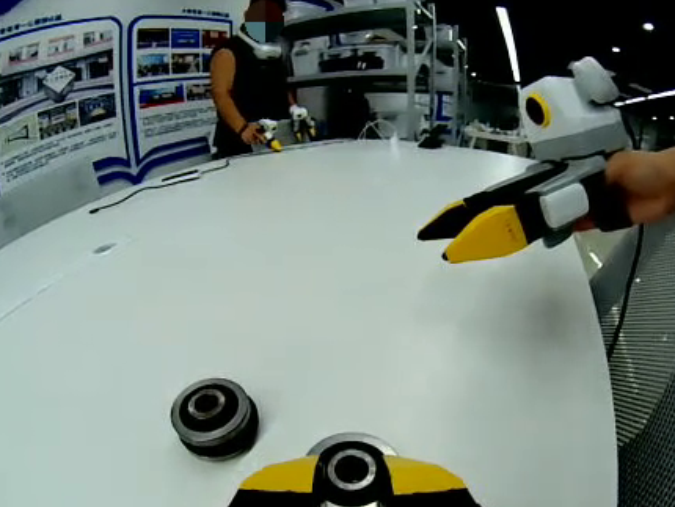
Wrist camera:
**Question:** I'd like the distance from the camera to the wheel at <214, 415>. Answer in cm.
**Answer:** 13.1

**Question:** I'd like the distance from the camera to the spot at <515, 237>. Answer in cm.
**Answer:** 17.8

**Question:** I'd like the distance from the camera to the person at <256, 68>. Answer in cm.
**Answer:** 140.9

